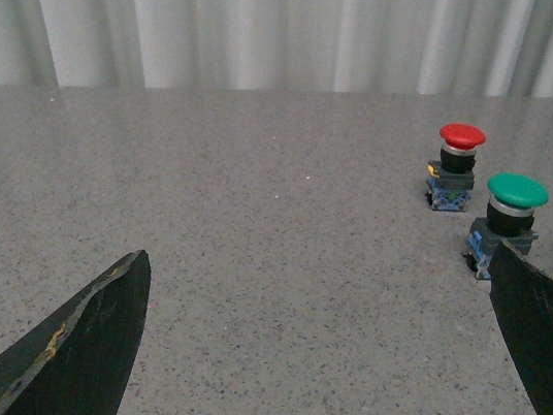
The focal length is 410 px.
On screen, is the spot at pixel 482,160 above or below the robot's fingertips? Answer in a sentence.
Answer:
The spot at pixel 482,160 appears above the robot's fingertips in the image.
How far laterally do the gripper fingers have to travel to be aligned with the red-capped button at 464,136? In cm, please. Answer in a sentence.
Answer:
Compared with the fingertips, the red-capped button at 464,136 sits off to the side by 15.4 cm right.
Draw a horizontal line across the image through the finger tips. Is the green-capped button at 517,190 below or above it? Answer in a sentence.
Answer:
The green-capped button at 517,190 appears above the finger tips in the image.
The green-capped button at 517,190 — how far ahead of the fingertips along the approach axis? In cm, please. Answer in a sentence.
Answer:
Along the tool axis, the green-capped button at 517,190 sits beyond the tool tip by 15.8 cm.
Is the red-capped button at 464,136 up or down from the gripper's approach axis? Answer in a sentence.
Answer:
To aim directly at the red-capped button at 464,136, the end effector must shift, in its own frame, down.
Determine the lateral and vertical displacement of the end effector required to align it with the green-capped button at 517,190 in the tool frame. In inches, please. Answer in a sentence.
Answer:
The in-plane displacement from the gripper axis to the green-capped button at 517,190 amounts to 6.2 in right and 3.1 in down.
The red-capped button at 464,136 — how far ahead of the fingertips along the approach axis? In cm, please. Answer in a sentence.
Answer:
Ignoring sideways offset, the red-capped button at 464,136 is ahead of the fingertips along the tool axis by 24.2 cm.
